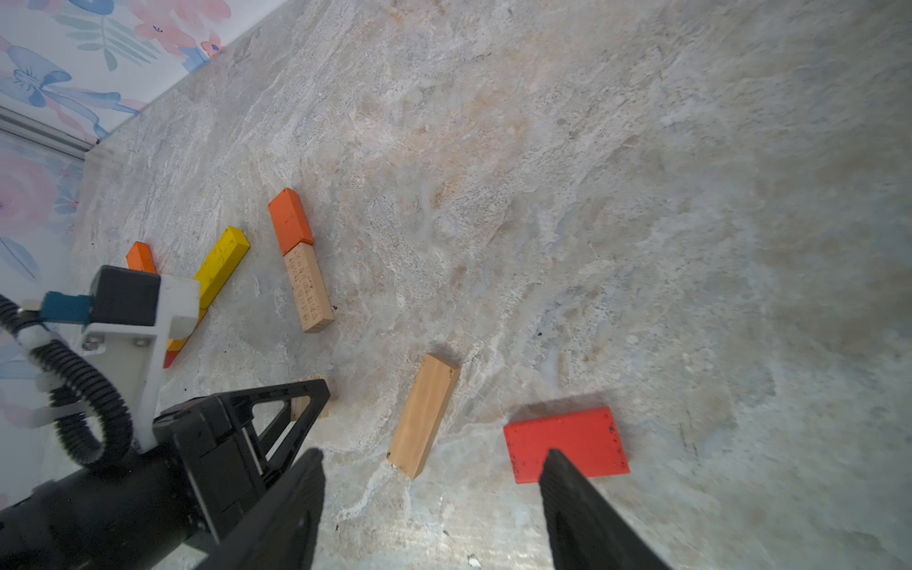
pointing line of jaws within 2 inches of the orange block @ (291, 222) No
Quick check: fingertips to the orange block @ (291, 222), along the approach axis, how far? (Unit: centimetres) 23.3 centimetres
